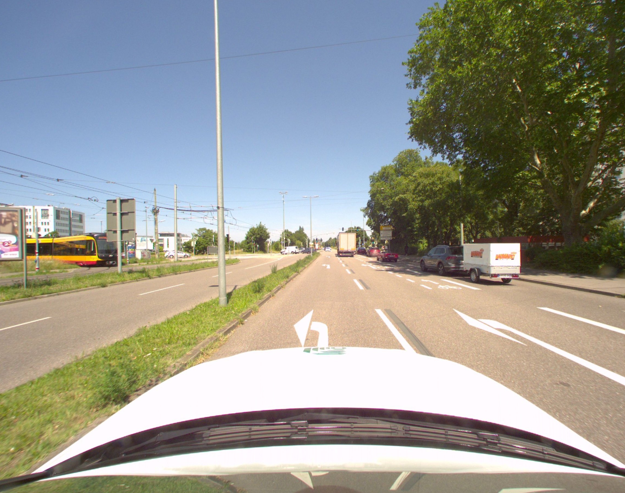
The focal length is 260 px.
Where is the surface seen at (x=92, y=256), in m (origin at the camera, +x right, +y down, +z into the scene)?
(-21.25, 0.93, 26.48)

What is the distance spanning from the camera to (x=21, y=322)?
20.8ft

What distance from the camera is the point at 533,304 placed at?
689 cm

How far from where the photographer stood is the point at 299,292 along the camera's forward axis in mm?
9118

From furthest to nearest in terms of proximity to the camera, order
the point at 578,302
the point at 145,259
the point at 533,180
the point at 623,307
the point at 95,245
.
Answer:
the point at 145,259
the point at 95,245
the point at 533,180
the point at 578,302
the point at 623,307

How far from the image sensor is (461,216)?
2765 cm

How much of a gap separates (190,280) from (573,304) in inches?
604

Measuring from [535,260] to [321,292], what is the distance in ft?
46.4

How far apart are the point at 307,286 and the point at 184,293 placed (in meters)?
4.48

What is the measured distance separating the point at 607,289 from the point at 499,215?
152 feet

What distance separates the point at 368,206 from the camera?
49.0 m

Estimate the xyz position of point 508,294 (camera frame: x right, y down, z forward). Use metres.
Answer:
(6.21, 1.51, 8.15)

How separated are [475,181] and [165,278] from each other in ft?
71.2

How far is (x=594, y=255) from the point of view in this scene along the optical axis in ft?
39.3

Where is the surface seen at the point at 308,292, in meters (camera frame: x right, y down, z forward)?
(-0.10, 1.54, 9.06)

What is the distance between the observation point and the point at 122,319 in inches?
246

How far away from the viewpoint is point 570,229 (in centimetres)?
1585

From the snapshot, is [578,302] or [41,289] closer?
[578,302]

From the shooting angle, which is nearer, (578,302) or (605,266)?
(578,302)

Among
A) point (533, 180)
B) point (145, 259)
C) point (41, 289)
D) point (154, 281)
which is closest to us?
point (41, 289)

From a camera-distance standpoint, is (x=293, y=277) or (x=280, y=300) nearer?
(x=280, y=300)

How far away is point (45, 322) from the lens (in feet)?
20.7

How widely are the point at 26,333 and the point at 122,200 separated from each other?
40.6 ft
